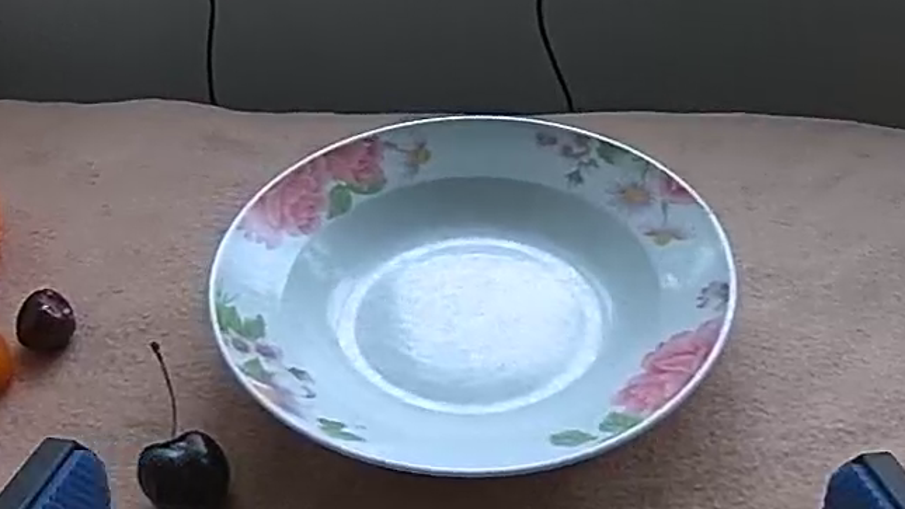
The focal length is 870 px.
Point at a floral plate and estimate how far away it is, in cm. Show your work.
Position in the image: (472, 293)
Edges: (209, 296), (734, 296)
Apparent size = 734 - 209 = 525 px
Real size ≈ 17.4 cm
Distance from the camera = focal length * real size / apparent size = 870 * 17.4 / 525 = 28.8 cm
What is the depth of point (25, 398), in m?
0.283
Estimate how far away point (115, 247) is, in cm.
35.0
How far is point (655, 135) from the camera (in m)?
0.411
